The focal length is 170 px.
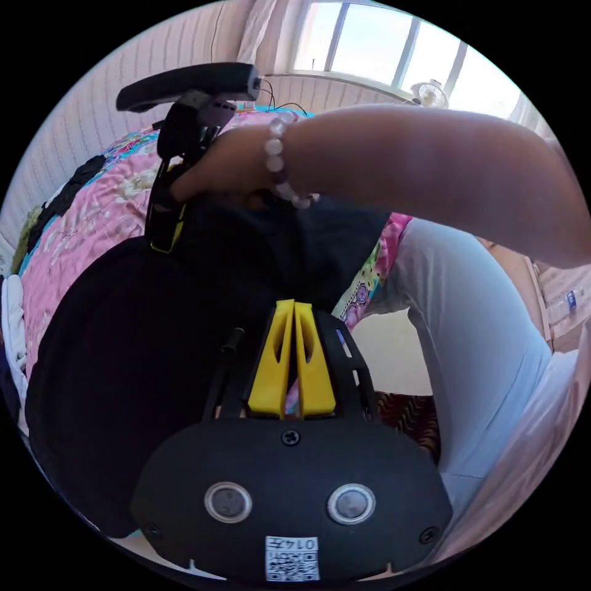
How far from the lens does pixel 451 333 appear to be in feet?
0.606

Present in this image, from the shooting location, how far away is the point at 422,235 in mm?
264

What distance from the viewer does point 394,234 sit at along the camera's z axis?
0.278 m

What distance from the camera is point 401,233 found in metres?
0.292

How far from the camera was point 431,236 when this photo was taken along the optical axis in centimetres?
25.0

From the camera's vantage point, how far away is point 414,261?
27.0cm

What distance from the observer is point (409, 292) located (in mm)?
284

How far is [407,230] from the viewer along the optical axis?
29.1 cm

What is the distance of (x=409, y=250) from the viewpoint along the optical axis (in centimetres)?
27.9
